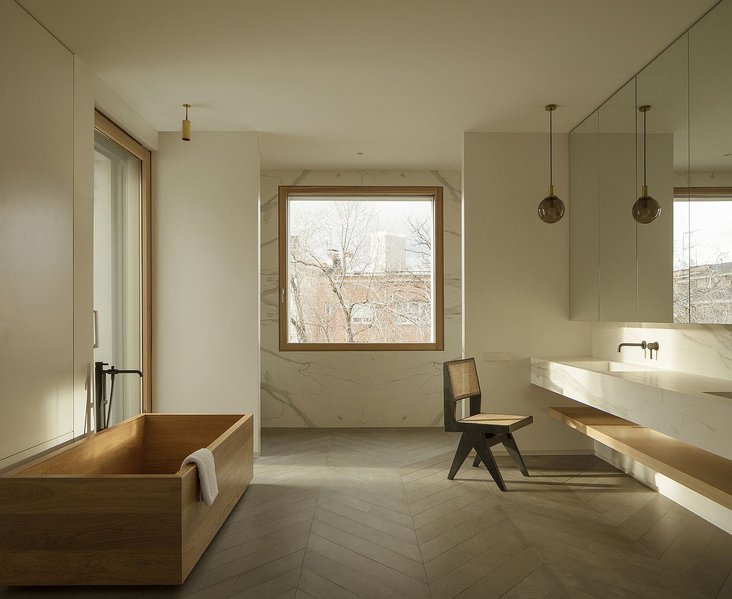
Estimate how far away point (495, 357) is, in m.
4.387
